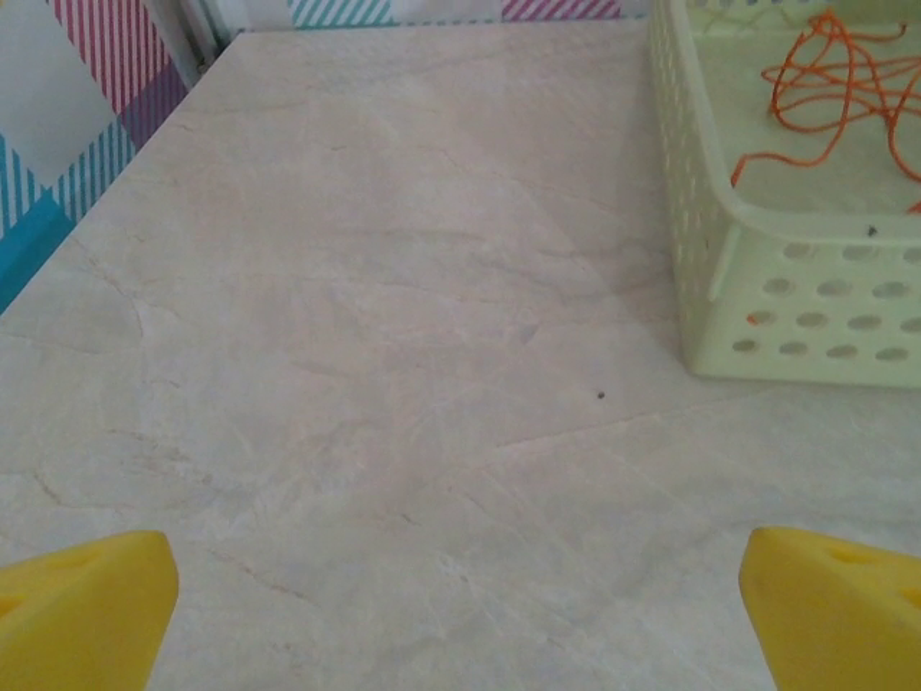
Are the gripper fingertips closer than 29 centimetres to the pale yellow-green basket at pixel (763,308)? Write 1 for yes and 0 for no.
1
